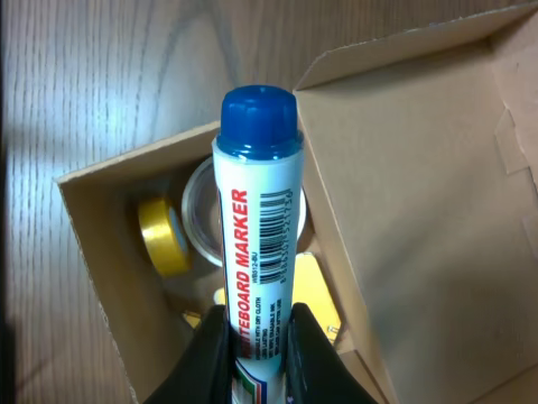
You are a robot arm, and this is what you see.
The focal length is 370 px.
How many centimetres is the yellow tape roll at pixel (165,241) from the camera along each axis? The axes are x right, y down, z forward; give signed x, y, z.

(-6.0, 2.8, 24.4)

